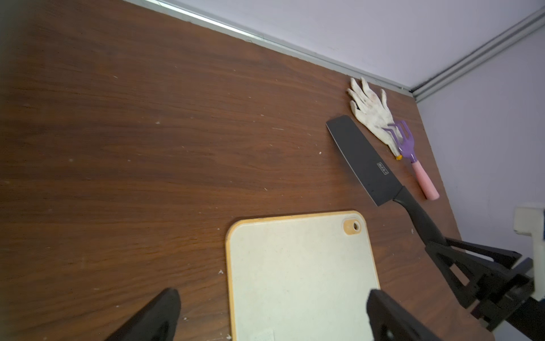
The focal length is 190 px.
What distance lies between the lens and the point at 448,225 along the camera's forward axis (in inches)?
19.59

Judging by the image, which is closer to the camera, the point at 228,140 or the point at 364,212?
the point at 228,140

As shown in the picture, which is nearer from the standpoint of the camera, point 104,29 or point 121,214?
point 121,214

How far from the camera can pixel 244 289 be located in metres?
0.234

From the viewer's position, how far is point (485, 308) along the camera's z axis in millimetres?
228

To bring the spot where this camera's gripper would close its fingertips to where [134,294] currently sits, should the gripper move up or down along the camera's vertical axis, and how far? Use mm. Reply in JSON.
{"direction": "down", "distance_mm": 53}

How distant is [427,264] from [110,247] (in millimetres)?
554

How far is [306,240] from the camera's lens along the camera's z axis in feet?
0.947

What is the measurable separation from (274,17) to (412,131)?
46.5cm

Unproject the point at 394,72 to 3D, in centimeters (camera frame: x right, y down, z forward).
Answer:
(35.6, -30.3, 55.8)

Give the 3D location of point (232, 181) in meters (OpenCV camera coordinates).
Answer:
(-0.057, -0.002, 0.267)

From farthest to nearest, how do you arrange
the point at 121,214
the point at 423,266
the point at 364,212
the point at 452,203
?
1. the point at 452,203
2. the point at 423,266
3. the point at 364,212
4. the point at 121,214

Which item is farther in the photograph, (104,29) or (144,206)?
(104,29)

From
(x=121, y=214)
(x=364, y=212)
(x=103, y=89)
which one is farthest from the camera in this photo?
(x=364, y=212)

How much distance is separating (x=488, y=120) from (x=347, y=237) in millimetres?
636

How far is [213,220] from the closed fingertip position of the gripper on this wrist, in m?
0.165

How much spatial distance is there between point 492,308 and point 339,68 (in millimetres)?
484

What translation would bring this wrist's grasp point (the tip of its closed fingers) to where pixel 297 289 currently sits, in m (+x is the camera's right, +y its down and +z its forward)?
(0.033, 0.086, 0.167)

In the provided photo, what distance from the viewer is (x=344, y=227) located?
328 millimetres

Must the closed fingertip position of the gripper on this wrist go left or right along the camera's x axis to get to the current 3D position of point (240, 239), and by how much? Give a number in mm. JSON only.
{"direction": "left", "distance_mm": 42}

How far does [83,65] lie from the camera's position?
227mm

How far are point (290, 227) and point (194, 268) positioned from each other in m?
0.136

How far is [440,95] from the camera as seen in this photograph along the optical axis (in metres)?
0.681

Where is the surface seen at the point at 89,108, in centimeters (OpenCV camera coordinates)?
(-20.9, -8.0, 21.7)

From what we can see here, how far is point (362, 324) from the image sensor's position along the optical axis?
294mm

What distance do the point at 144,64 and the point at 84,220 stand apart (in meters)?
0.200

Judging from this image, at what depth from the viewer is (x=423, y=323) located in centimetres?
36.1
